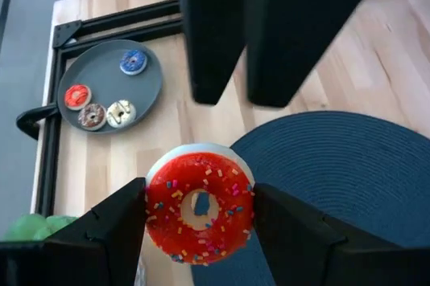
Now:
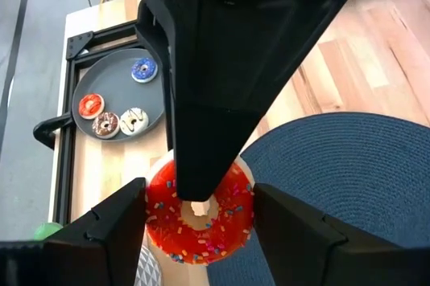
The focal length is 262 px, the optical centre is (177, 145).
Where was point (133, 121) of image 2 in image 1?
[120, 114]
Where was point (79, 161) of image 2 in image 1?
[63, 153]
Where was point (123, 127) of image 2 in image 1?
[110, 119]
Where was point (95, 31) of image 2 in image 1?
[83, 20]
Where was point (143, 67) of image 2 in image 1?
[132, 59]
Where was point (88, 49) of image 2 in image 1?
[76, 38]
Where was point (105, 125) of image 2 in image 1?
[92, 117]
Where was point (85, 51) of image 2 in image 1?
[73, 40]
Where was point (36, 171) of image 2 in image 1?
[19, 163]
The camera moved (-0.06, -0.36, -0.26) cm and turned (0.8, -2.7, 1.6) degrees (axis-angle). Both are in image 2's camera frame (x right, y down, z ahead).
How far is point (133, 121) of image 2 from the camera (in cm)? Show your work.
In image 1: (120, 114)
Lens distortion: small
Without the rotation = (120, 114) rotated by (-0.8, 2.7, -1.6) degrees = (132, 119)
Shift in y = 119 - 121 = -2 px, too small to triangulate
Depth by eye ~ 44.6 cm
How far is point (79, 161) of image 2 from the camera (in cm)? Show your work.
In image 1: (63, 153)
Lens distortion: small
Without the rotation = (63, 153) rotated by (-0.8, 2.7, -1.6) degrees = (78, 159)
Shift in y = 159 - 161 = -2 px, too small to triangulate
Depth by eye ~ 45.9 cm
